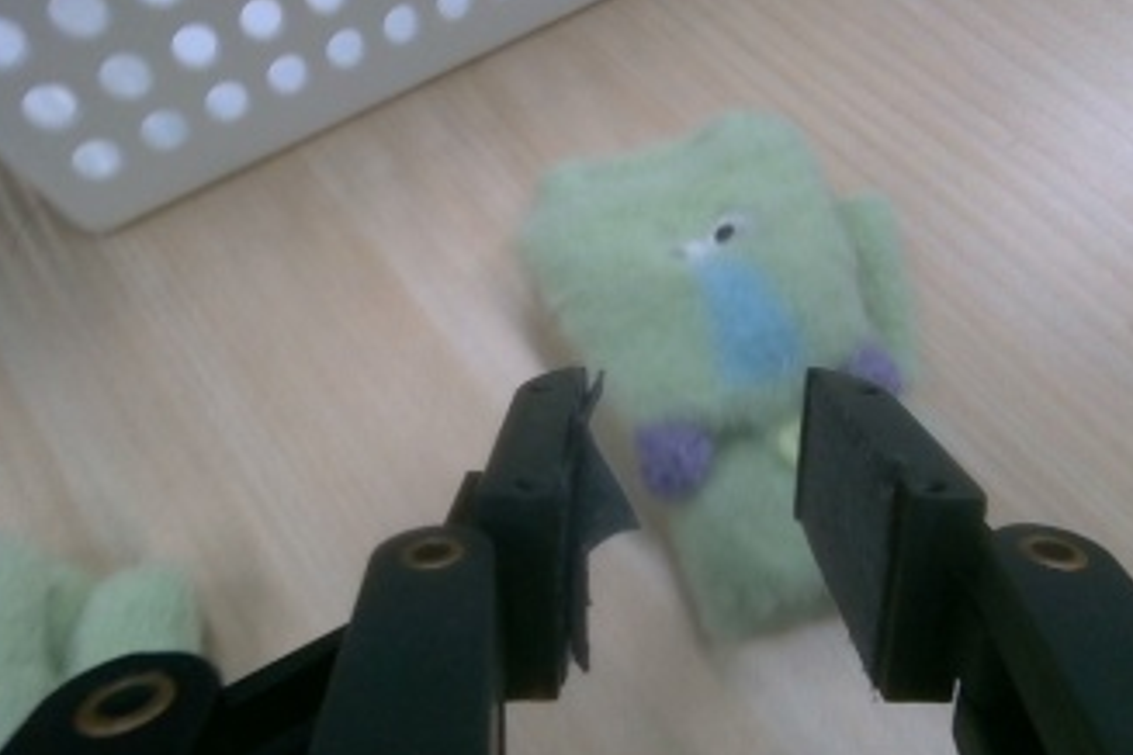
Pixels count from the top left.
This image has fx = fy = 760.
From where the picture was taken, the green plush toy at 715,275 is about 0.146 meters away.
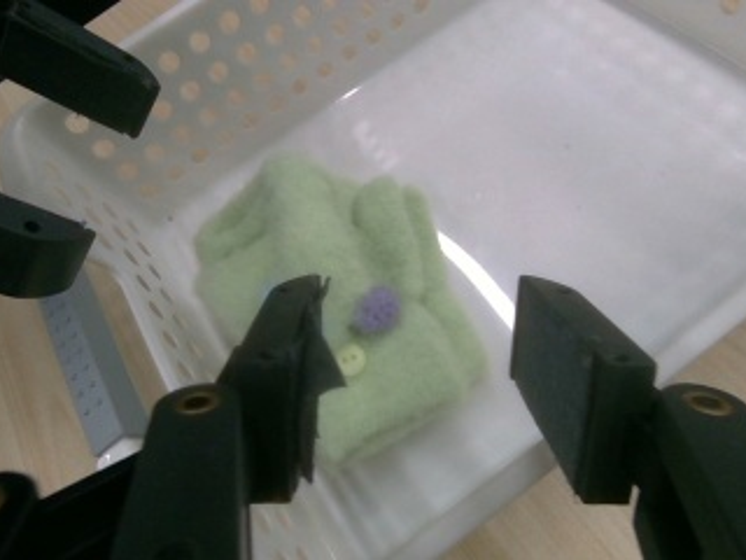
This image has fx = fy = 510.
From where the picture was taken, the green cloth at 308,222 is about 0.170 meters away.
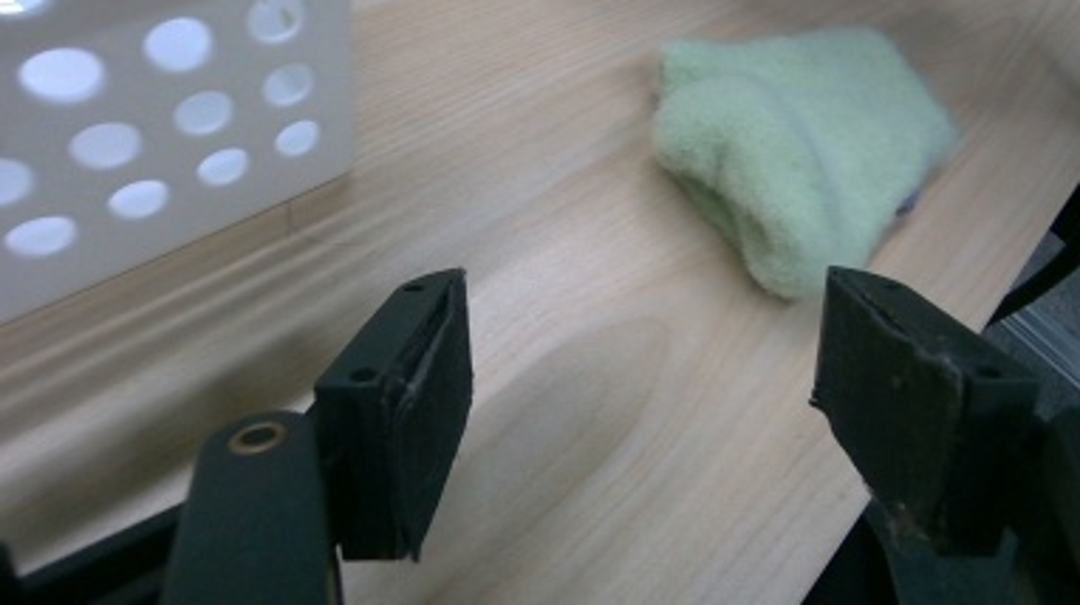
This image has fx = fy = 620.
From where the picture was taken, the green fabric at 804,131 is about 0.163 meters away.
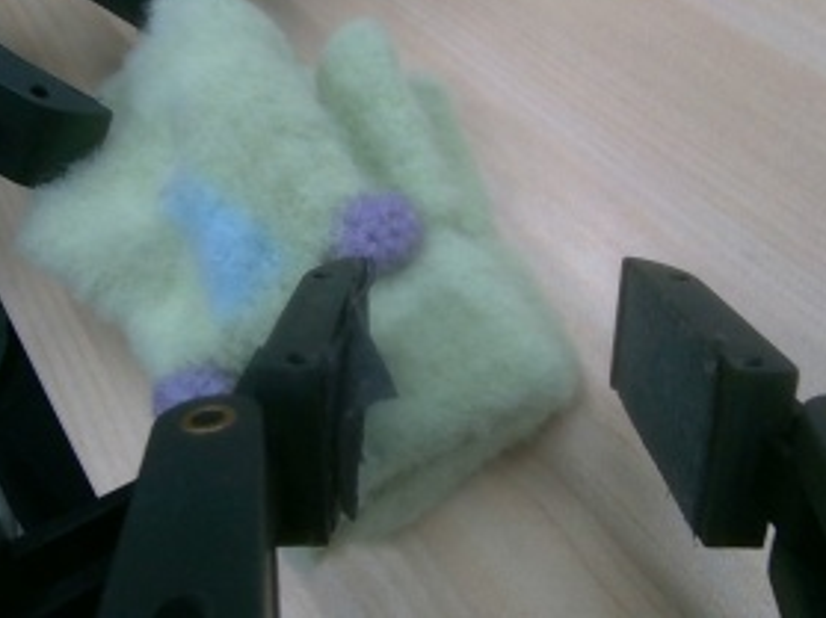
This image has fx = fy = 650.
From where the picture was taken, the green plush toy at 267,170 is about 0.108 meters away.
